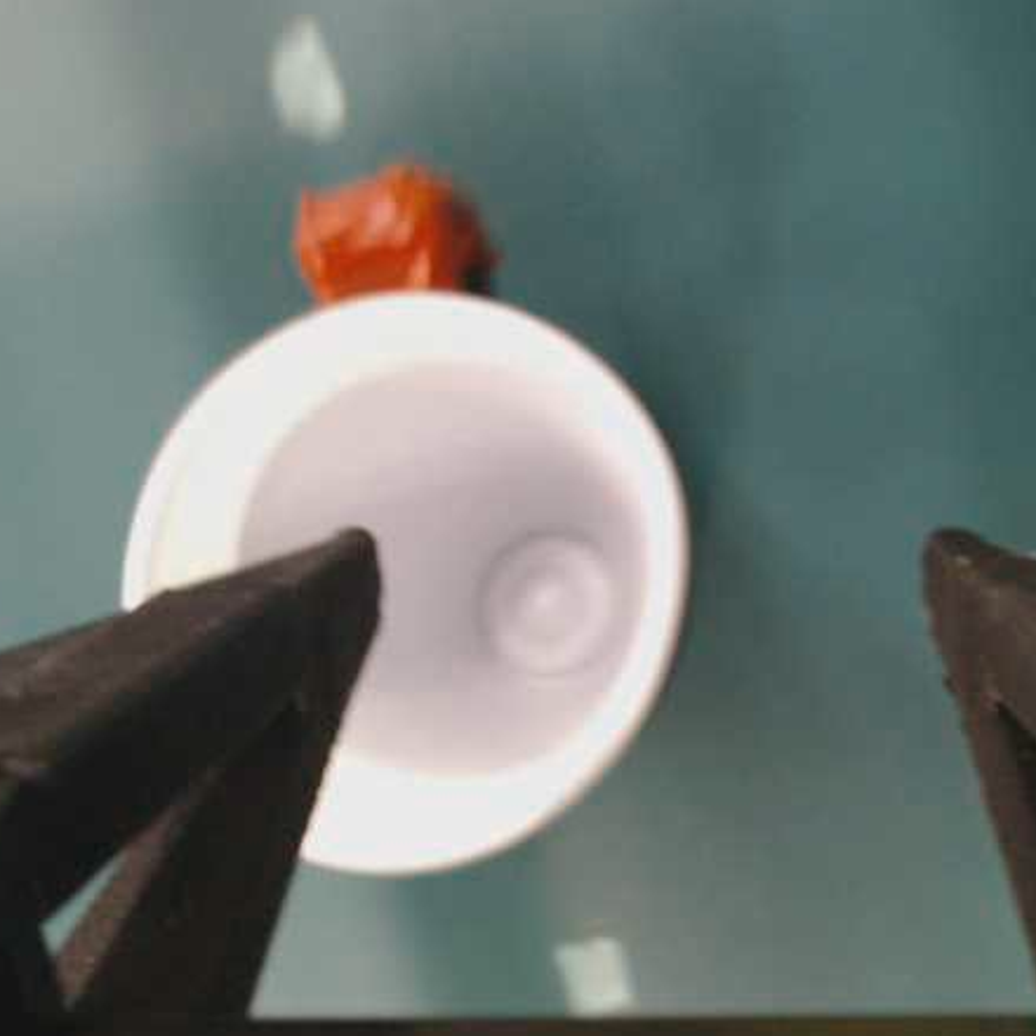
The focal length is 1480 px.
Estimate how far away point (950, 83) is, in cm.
27.9
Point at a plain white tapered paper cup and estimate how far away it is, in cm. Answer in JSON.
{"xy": [432, 566], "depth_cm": 26.6}
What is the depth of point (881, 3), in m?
0.276
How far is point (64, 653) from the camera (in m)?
0.084
